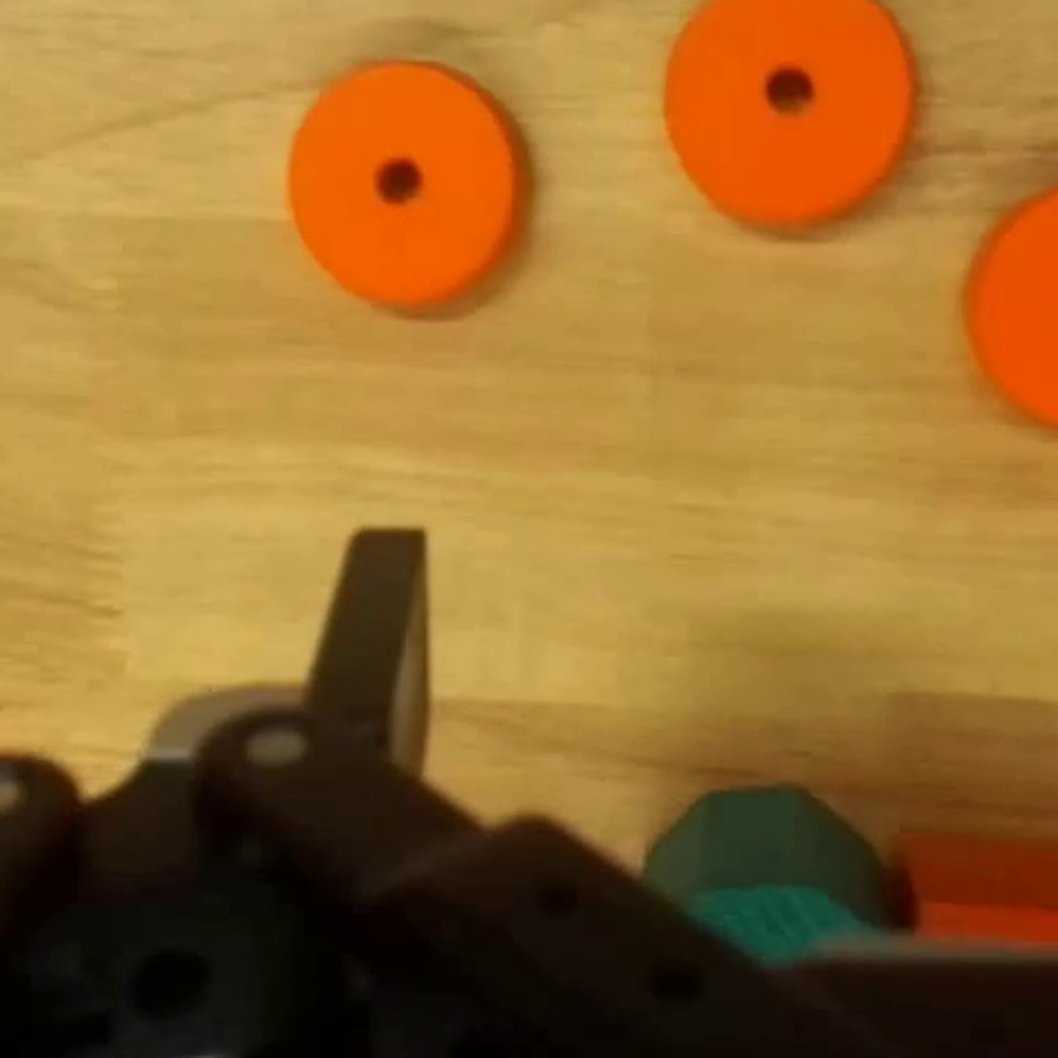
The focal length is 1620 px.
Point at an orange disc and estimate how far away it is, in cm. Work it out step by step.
Pixel: (785, 69)
Endpoints: (699, 186), (878, 7)
Apparent span = sqrt((878 - 699)**2 + (186 - 7)**2) = 253 px
Actual span ~ 3.6 cm
Distance from the camera = focal length * actual span / apparent span = 1620 * 3.6 / 253 = 23.1 cm
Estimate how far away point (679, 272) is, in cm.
25.1
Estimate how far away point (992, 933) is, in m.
0.23
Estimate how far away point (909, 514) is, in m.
0.25
